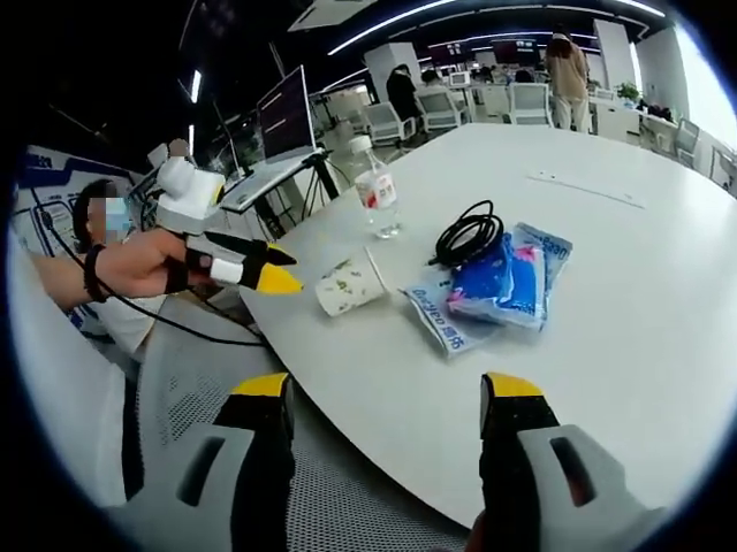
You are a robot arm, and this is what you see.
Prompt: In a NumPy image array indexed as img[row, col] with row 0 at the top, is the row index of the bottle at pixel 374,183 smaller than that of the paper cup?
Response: Yes

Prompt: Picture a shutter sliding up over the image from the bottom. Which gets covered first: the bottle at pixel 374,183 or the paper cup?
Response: The paper cup

